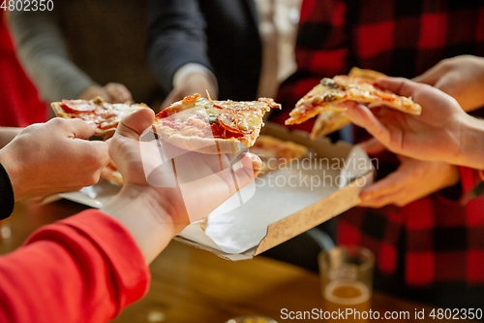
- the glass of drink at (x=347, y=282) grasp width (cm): 7
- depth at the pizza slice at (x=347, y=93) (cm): 69
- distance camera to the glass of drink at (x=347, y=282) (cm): 73
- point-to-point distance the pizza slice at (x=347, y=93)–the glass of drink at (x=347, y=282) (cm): 26
